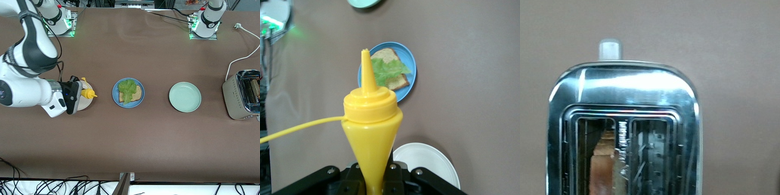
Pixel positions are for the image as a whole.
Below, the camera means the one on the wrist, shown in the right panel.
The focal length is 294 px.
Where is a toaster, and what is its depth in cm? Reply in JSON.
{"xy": [681, 94], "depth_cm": 28.1}
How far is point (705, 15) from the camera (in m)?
0.452
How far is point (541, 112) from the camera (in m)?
0.459
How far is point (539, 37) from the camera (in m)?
0.449
